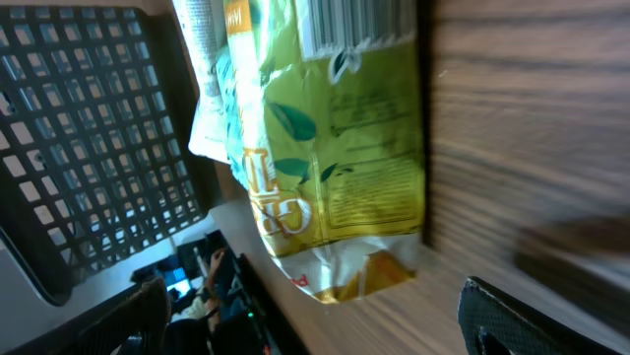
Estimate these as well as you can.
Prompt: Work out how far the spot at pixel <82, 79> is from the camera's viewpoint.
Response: Around 40.0 cm.

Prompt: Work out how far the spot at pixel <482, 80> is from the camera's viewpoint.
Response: Around 8.8 cm.

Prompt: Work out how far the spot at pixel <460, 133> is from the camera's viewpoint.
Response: Around 9.9 cm.

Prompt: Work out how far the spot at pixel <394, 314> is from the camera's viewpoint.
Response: Around 17.0 cm.

